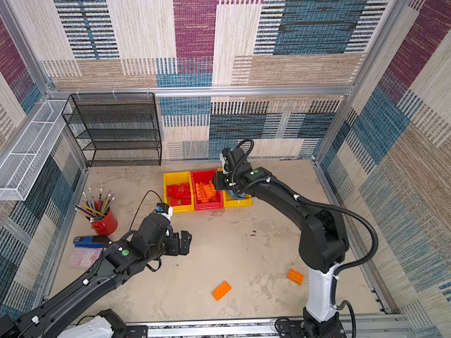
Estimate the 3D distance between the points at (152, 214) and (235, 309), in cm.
45.7
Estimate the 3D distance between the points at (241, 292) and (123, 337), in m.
0.395
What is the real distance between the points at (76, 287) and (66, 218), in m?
0.708
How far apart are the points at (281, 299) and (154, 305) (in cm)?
42.7
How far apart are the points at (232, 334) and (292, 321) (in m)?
0.193
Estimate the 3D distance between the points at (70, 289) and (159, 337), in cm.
42.0
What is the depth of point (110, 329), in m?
0.625
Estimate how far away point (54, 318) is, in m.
0.428
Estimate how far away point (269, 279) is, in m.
0.865
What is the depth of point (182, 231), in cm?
70.1
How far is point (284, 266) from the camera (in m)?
0.893
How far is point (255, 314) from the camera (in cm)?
79.6
